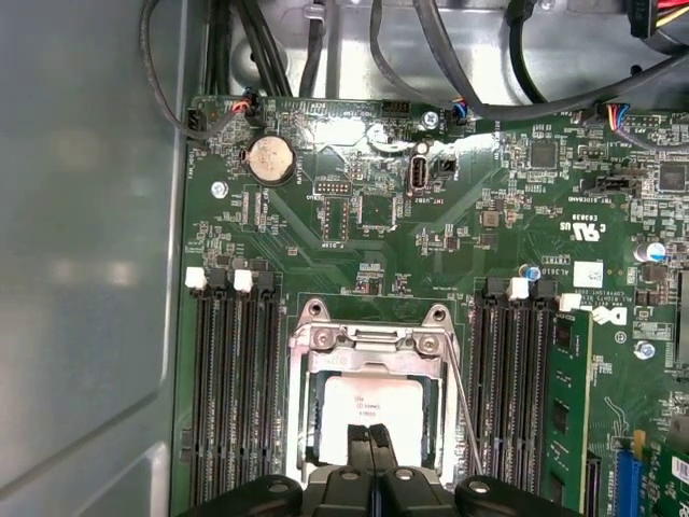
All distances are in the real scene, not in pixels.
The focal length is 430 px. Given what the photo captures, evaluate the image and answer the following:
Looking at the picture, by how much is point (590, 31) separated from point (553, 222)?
0.099 m

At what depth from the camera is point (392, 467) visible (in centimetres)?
11.8

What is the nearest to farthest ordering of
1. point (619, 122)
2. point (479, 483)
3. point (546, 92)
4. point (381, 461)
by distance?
point (479, 483)
point (381, 461)
point (619, 122)
point (546, 92)

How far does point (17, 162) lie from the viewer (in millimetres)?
103

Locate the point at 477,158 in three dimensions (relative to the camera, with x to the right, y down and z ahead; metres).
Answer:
(0.060, -0.047, 0.193)

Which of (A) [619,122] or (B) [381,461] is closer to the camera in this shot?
(B) [381,461]

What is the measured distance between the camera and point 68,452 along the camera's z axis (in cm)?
12.6

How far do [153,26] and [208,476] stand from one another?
192 mm

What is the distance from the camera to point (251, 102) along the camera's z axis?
17.8 cm

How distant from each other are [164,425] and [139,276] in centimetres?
7.2

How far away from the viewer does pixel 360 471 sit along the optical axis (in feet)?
0.370

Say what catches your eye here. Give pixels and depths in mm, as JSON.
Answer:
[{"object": "cpu cover", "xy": [298, 414], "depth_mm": 192}, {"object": "green circuit board", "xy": [356, 214], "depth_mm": 194}]

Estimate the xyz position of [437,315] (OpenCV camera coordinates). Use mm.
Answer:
(42, 24, 194)

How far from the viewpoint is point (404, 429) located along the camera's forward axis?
184 millimetres

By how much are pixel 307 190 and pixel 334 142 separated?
0.025 meters

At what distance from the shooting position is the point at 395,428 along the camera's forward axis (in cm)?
18.2

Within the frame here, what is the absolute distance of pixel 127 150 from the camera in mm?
153

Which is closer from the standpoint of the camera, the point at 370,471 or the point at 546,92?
the point at 370,471
